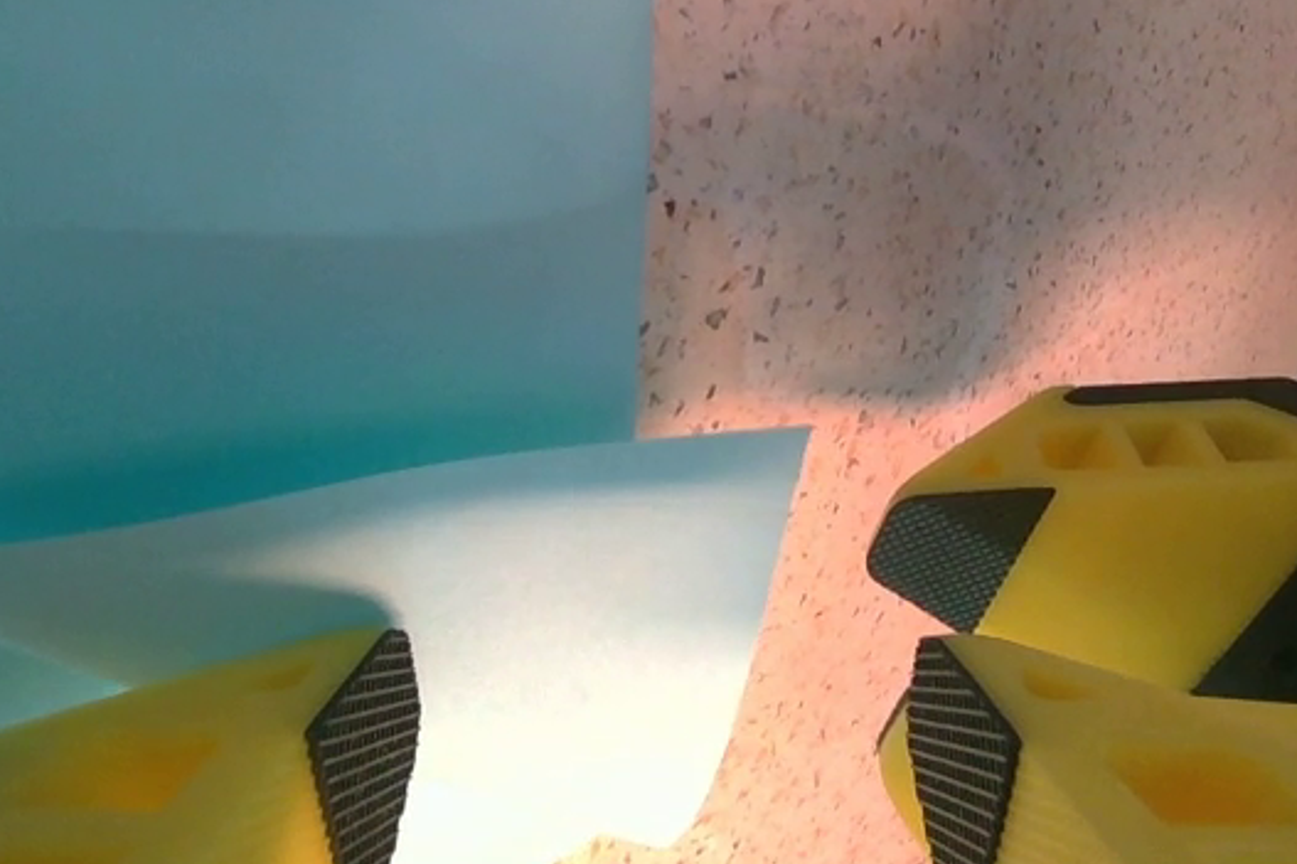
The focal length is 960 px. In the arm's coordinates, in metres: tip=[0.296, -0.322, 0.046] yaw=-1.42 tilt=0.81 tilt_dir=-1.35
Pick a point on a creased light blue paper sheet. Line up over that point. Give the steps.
Creased light blue paper sheet: pixel (577, 589)
Spot straight below the gripper: (464, 532)
Error right in the image ≈ 0.016 m
Error up in the image ≈ -0.019 m
Image right, in the arm's axes = (cos(yaw), sin(yaw)) = (cos(-1.42), sin(-1.42)) = (0.150, -0.989)
Image up, in the arm's axes = (-sin(yaw), cos(yaw)) = (0.989, 0.150)
Move = error right × image right + error up × image up = 0.016 × (0.150, -0.989) + (-0.019) × (0.989, 0.150) = (-0.016, -0.019) m
New position = tip + move = (0.296, -0.322) + (-0.016, -0.019) = (0.280, -0.341) m
Distance to move = √((-0.016)² + (-0.019)²) = 0.025 m
Already lined up (within 0.02 m)? 0.025 ≥ 0.02, so no
